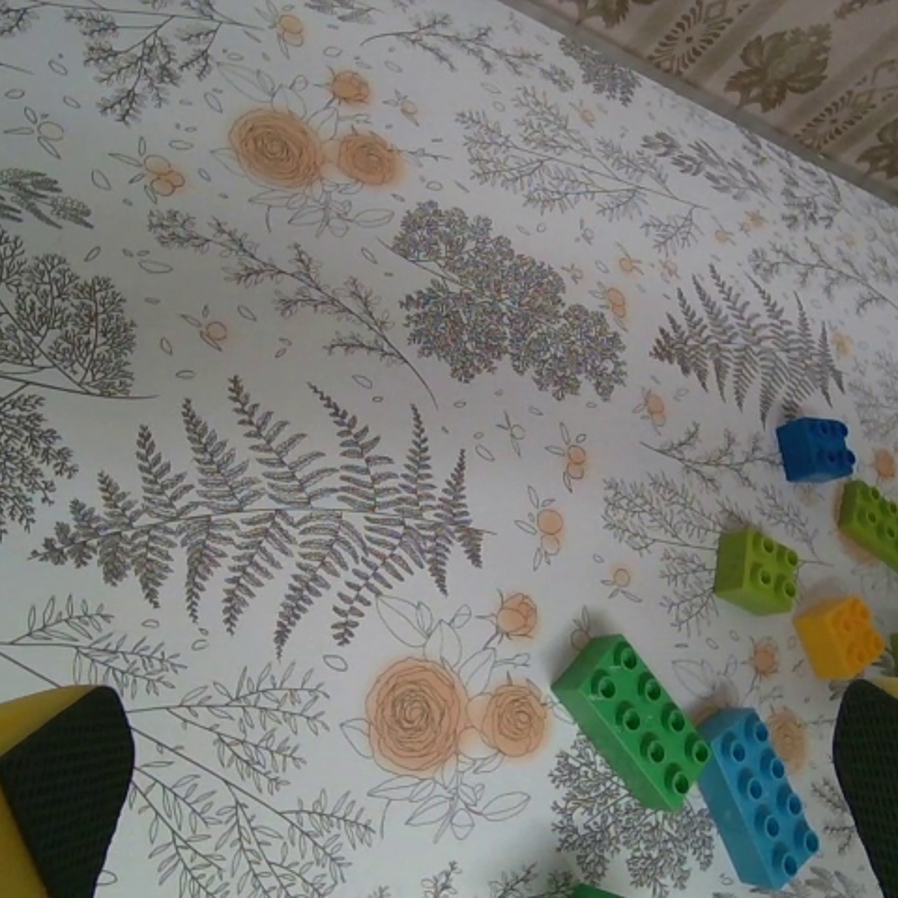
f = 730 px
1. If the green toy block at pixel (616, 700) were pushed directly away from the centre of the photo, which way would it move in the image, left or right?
right
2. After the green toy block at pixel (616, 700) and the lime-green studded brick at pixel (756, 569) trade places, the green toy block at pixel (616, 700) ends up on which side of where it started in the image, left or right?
right
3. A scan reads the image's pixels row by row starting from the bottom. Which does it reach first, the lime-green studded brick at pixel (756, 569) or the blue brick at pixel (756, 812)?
the blue brick
